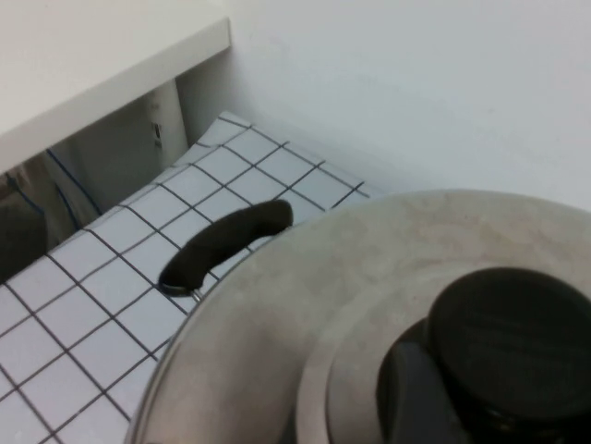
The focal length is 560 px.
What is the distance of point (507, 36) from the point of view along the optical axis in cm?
36.8

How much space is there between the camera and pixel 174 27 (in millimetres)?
541

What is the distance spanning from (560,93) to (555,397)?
301mm

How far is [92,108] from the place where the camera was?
0.49 m

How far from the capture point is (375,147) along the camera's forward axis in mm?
505

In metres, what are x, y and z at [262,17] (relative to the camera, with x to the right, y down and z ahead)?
(-0.028, -0.196, 0.509)

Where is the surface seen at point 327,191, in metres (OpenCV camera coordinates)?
(0.030, -0.039, 0.501)

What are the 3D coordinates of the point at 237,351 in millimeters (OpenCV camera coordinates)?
(-18, 37, 178)

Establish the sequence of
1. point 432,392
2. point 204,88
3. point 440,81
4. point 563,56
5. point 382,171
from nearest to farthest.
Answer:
point 432,392 → point 563,56 → point 440,81 → point 382,171 → point 204,88

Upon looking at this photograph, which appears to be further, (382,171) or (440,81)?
(382,171)

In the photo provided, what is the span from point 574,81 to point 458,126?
0.306 ft

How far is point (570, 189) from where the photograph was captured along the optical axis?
40.1cm

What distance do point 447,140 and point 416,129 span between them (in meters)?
0.03

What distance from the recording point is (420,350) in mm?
111

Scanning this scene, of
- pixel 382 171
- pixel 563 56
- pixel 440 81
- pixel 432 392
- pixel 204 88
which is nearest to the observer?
pixel 432 392

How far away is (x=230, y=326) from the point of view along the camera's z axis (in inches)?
7.24

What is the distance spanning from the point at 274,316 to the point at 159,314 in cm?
25.2

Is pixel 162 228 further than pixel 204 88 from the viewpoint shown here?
No

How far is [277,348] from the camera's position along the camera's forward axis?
0.584 ft

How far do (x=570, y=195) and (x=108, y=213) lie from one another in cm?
36.8

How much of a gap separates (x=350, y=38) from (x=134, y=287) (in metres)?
0.26

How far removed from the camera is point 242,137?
1.795 ft

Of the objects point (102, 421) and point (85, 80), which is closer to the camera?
point (102, 421)
